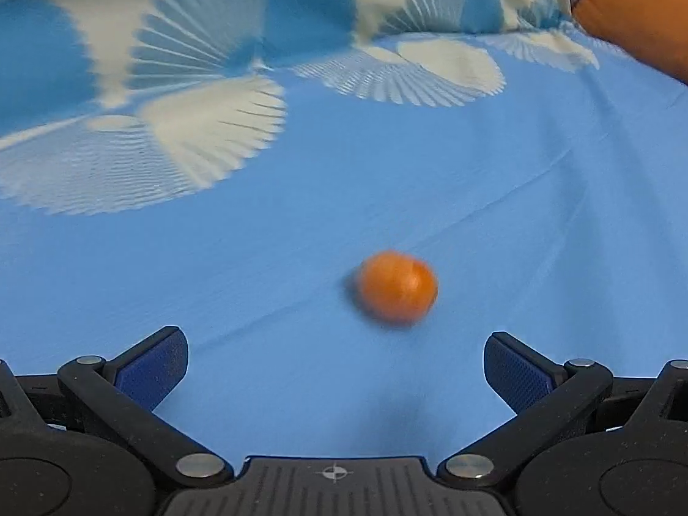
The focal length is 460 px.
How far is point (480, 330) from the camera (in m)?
0.21
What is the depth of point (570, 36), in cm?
69.4
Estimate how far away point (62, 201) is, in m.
0.26
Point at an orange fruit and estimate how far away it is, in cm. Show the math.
Pixel: (397, 287)
Endpoints: (354, 275), (434, 302)
Span in pixels = sqrt((434 - 354)**2 + (302 - 275)**2) = 84 px
Real span ~ 4.2 cm
Depth = focal length * real span / span in pixels = 460 * 4.2 / 84 = 23.0 cm
